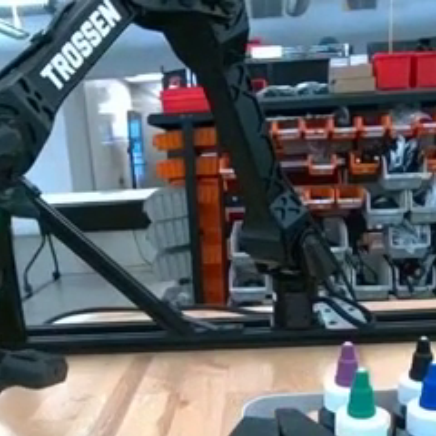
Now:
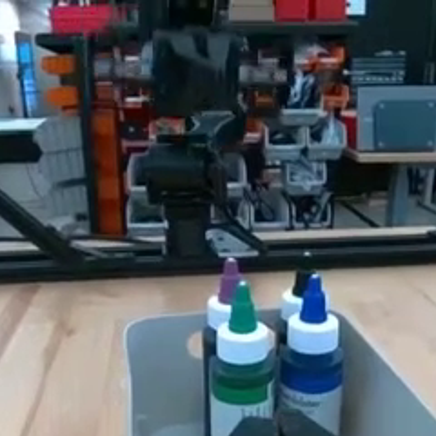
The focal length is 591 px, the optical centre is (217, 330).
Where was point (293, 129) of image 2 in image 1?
[395, 194]
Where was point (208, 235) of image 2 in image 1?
[315, 308]
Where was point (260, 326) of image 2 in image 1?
[379, 411]
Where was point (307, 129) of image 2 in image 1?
[410, 193]
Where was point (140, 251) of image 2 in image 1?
[248, 322]
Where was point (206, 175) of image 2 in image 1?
[313, 249]
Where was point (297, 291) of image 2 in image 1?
[414, 375]
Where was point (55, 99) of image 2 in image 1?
[163, 171]
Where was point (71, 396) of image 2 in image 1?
out of view
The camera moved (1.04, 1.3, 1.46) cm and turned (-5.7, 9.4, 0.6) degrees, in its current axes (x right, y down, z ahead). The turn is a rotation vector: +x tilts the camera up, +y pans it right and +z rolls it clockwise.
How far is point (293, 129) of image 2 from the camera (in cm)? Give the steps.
Same point in image 1: (395, 194)
Lens distortion: small
With the camera's turn undone = (395, 194) rotated by (5.7, -9.4, -0.6) degrees = (295, 135)
Disparity in y = 135 - 129 = 6 px, too small to triangulate
Depth ≈ 211.9 cm
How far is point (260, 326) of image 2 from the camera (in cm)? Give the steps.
Same point in image 1: (379, 411)
Lens distortion: small
With the camera's turn undone = (379, 411) rotated by (5.7, -9.4, -0.6) degrees = (278, 349)
Disparity in y = 349 - 326 = 23 px
Pixels from centre = 349 - 330 = 19 px
Depth = (focal length × move down - pixels from centre × move ahead) / disparity = (591 × 1.3 - 19 × 1.46) / 23 = (768.3 - 27.74) / 23 = 740.56 / 23 = 32.2 cm
